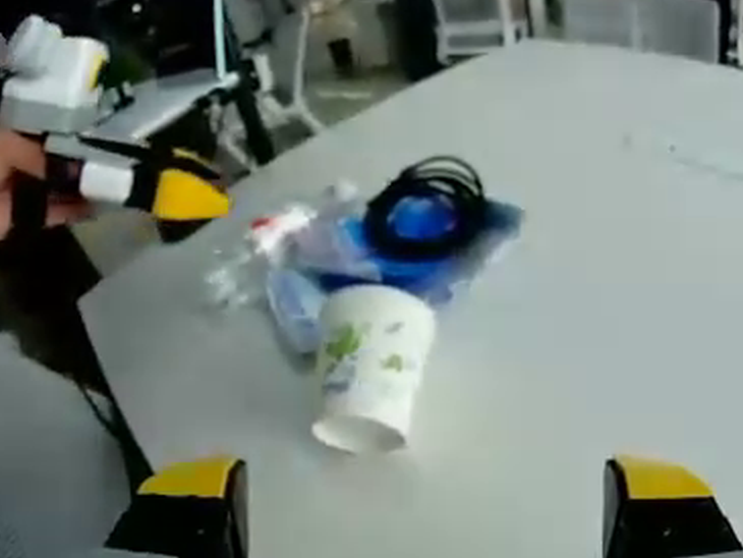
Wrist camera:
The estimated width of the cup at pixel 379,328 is 2.2 in.
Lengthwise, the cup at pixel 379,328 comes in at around 3.8 in.
